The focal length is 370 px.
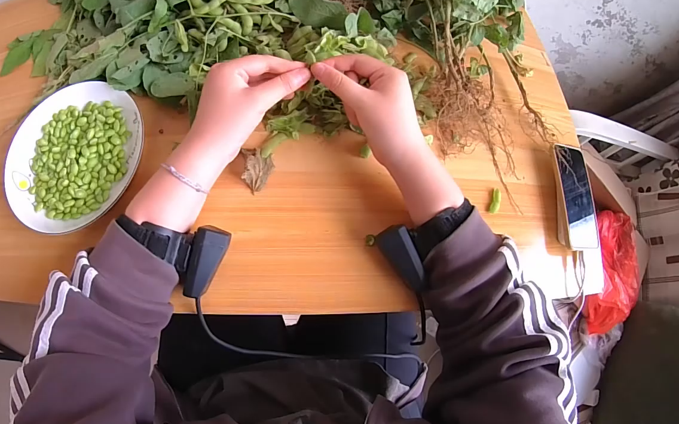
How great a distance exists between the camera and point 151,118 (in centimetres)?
39.1

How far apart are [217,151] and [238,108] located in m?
0.044

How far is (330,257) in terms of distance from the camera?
38.6 cm

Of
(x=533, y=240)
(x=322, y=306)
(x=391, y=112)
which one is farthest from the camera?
(x=533, y=240)

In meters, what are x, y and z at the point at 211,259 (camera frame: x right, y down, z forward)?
(-0.118, 0.044, 0.324)

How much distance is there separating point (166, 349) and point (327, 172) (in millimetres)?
374

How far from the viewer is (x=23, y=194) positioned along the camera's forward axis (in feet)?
1.065

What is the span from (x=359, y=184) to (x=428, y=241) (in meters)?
0.106

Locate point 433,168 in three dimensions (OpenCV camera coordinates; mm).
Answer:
(92, -42, 349)

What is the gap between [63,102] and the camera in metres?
0.363

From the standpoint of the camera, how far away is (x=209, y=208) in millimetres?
381

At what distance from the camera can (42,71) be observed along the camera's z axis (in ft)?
1.268

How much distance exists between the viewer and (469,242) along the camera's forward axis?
33.5 cm

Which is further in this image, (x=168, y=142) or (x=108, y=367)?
(x=168, y=142)

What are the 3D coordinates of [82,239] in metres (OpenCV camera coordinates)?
(-0.277, 0.025, 0.328)

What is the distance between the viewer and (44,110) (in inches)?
13.88

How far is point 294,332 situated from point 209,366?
0.154m

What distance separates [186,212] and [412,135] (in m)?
0.226

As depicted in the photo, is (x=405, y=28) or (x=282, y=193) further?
(x=405, y=28)

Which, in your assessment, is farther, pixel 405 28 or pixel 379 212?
pixel 405 28

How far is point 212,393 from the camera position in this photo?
40.5cm

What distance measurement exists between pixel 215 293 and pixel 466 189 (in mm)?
319

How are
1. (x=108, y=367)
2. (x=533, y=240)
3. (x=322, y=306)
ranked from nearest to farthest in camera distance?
(x=108, y=367), (x=322, y=306), (x=533, y=240)
